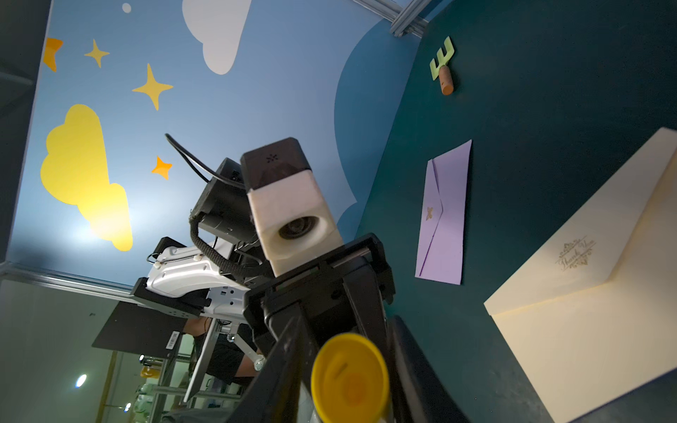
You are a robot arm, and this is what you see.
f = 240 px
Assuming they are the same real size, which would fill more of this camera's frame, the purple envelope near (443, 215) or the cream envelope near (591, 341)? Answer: the cream envelope
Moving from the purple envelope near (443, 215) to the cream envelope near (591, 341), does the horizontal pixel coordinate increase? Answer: yes
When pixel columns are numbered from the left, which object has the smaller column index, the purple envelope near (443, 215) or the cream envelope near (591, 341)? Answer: the purple envelope
